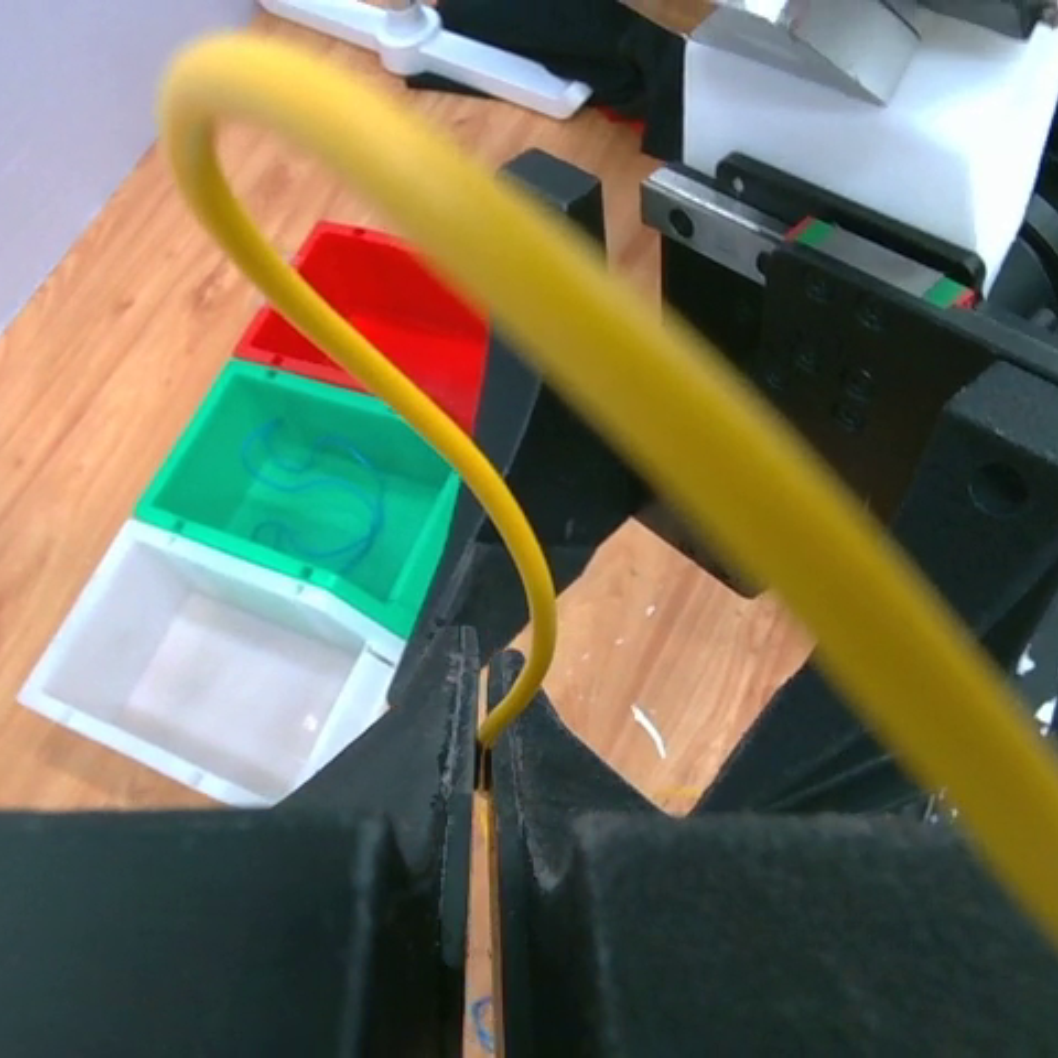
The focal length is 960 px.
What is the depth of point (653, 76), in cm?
65.1
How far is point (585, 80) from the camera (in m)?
0.722
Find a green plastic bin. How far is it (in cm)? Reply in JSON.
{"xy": [298, 483], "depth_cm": 64.4}
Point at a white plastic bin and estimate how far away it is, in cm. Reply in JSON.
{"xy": [214, 666], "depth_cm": 59.4}
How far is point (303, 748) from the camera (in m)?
0.562
